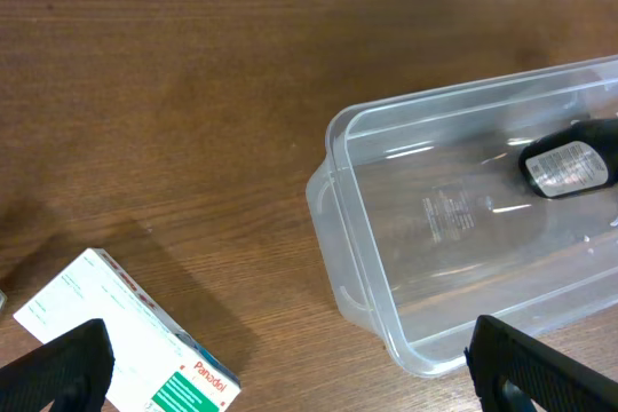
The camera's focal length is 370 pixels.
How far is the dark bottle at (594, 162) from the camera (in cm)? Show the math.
Actual size: about 4.8 cm
Edge pixels: (585, 121), (600, 188)
Size in the image = sqrt((600 - 585)^2 + (188 - 121)^2) = 69 px
Depth = focal length * actual size / size in the image = 370 * 4.8 / 69 = 25.7 cm
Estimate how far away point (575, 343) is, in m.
0.300
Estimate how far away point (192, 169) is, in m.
0.259
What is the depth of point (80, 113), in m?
0.249
